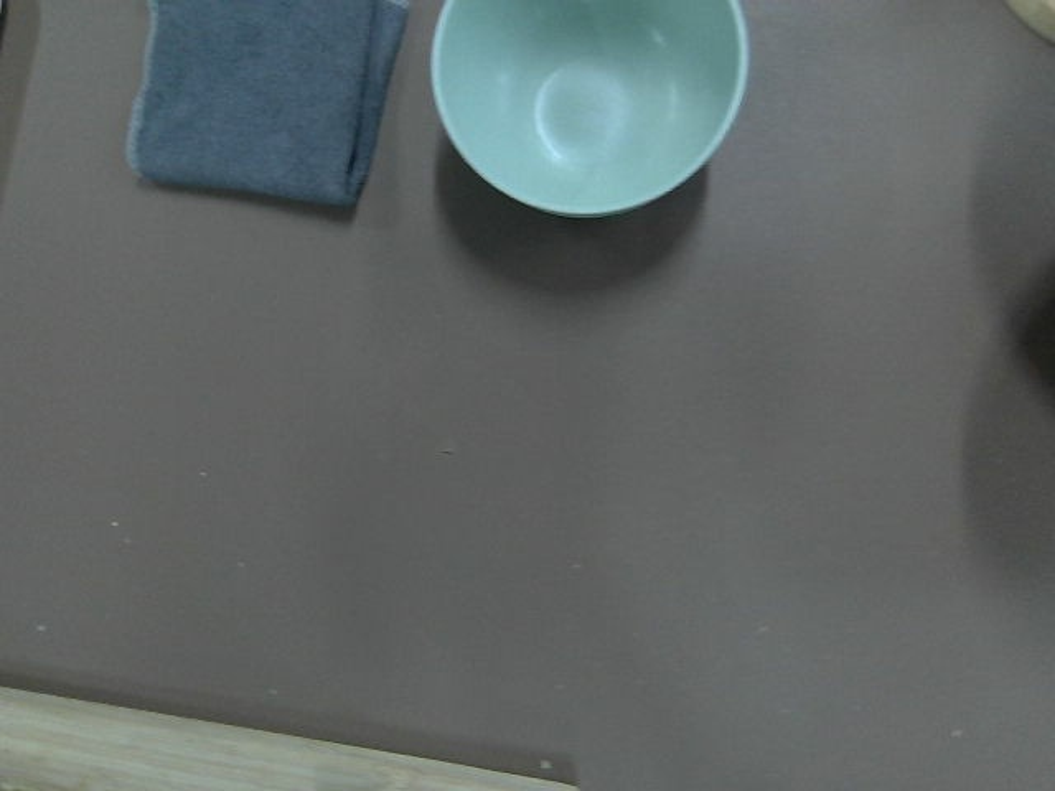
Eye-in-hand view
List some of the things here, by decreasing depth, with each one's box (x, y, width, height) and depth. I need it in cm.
1. blue folded cloth: [127, 0, 280, 206], 39.0 cm
2. light wooden board: [0, 687, 570, 104], 37.9 cm
3. light green bowl: [432, 0, 316, 216], 37.5 cm

